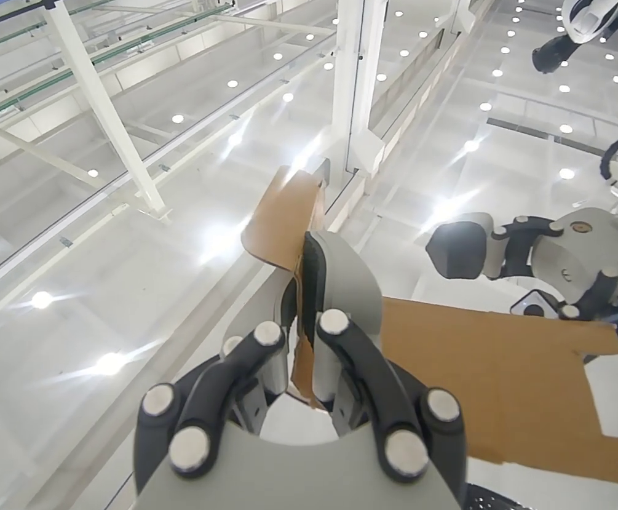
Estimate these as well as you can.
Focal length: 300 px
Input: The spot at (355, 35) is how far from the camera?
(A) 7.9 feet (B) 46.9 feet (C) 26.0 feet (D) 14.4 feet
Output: D
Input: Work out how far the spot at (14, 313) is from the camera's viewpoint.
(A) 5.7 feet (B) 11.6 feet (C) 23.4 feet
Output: B
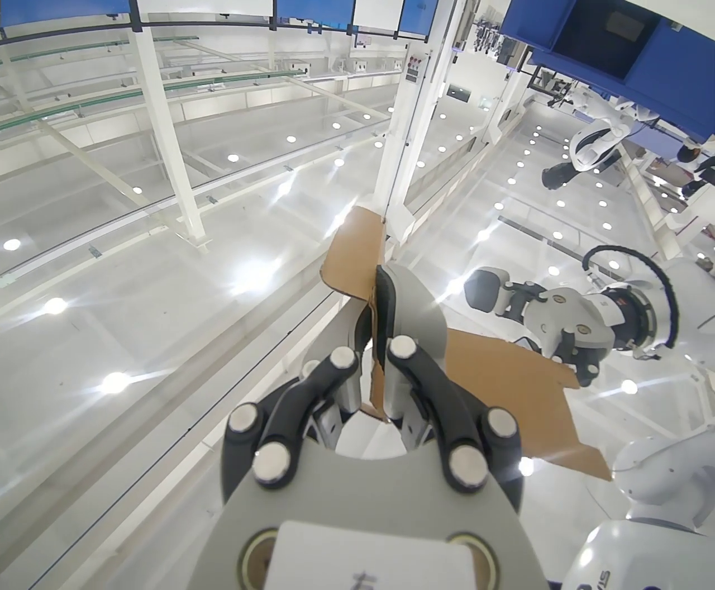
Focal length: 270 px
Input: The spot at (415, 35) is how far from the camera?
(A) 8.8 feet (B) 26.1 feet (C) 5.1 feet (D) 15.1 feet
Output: D
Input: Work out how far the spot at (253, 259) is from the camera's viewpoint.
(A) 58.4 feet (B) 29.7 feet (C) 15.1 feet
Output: C
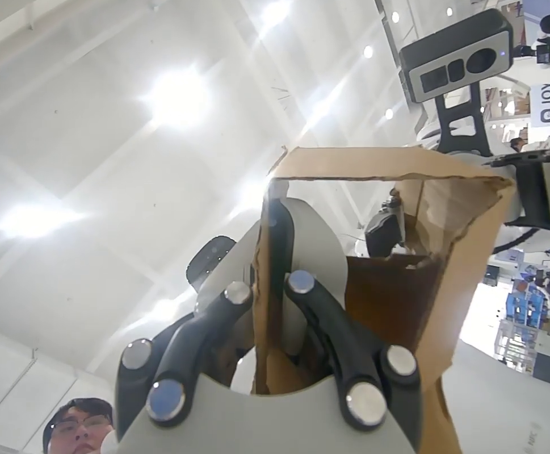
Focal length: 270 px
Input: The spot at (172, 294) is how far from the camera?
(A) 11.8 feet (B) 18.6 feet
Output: A
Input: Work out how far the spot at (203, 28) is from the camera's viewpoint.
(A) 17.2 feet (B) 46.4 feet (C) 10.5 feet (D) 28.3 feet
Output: C
